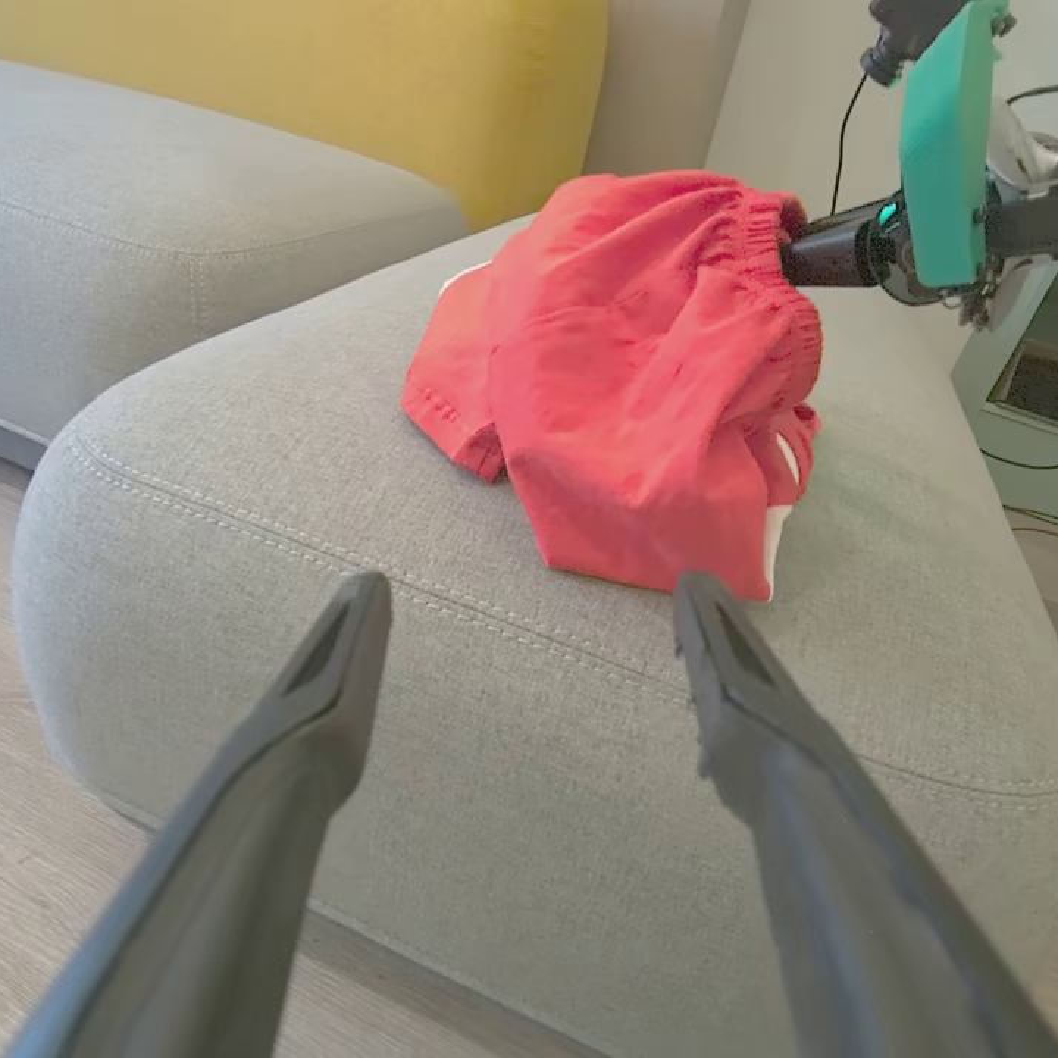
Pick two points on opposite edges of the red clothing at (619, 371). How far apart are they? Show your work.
Real span ≈ 17.6 cm
Endpoints: (576, 570), (663, 174)
Span in pixels = √((663 - 576)² + (570 - 174)²) = 405 px
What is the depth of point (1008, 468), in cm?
131.6
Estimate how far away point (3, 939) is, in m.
0.44
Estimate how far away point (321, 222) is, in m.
0.73
